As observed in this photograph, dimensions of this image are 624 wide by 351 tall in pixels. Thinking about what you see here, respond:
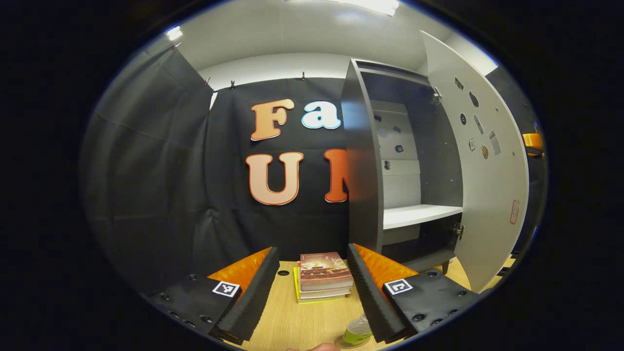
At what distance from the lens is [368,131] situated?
40.2cm

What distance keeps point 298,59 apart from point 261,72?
1.424 feet

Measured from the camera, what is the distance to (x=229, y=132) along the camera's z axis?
2.815 feet

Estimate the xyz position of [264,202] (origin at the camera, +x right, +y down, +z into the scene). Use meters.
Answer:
(-0.251, 0.157, 0.807)

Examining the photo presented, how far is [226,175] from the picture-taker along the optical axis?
2.777ft

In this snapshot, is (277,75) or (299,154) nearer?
(299,154)

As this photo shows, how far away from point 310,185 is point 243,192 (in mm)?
388

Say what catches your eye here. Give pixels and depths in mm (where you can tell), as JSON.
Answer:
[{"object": "cabinet", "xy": [360, 161], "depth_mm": 500}, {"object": "wooden table", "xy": [302, 324]}, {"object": "round coaster", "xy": [339, 342]}]

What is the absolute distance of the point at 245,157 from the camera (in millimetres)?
847

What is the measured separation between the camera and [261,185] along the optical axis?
32.12 inches

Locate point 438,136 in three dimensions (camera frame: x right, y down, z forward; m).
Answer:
(0.533, -0.188, 0.465)

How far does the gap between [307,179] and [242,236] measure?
569mm

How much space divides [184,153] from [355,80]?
0.887 meters

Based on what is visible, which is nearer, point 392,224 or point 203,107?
point 392,224

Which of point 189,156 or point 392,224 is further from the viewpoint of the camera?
point 189,156

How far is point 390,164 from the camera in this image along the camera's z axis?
629 millimetres

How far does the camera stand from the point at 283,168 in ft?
2.699

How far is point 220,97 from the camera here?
33.82 inches
